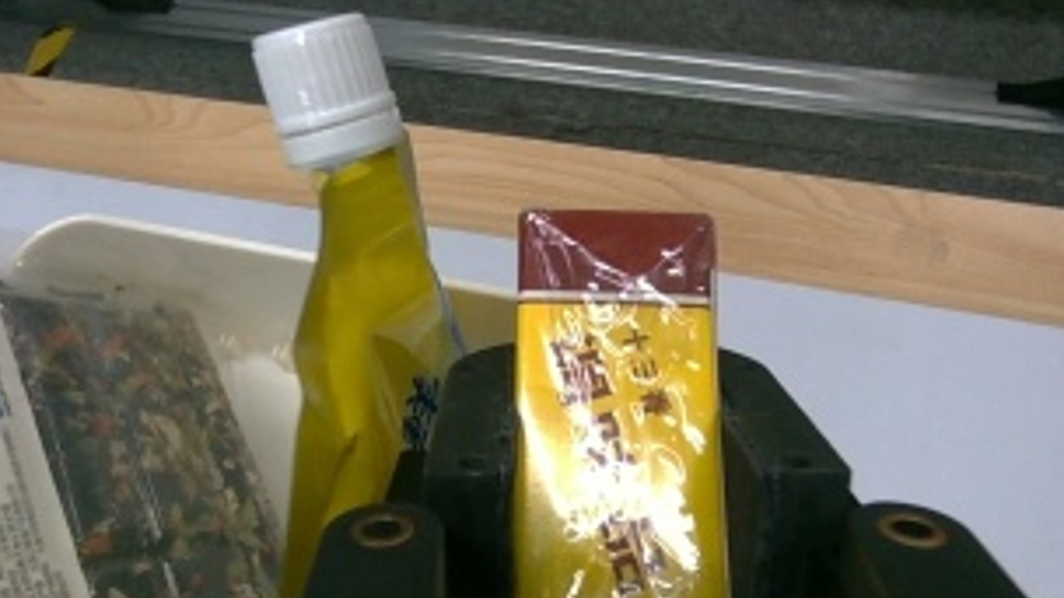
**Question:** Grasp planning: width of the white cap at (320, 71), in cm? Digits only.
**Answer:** 1.9

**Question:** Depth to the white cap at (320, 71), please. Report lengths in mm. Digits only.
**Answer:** 117

